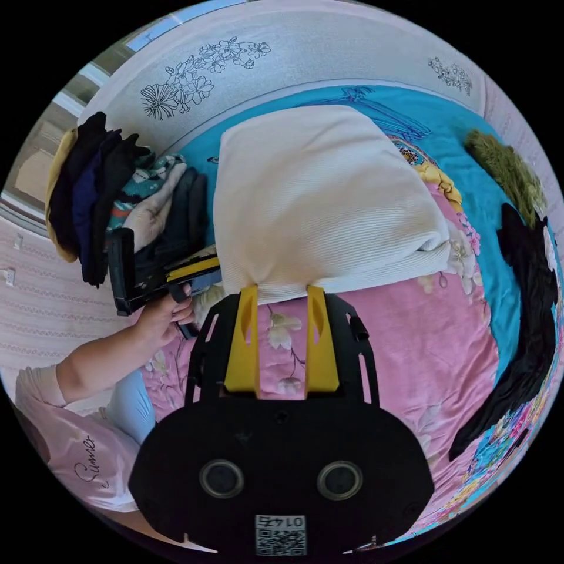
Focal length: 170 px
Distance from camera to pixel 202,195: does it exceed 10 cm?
Yes.
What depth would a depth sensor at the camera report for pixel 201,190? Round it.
Approximately 32 cm.
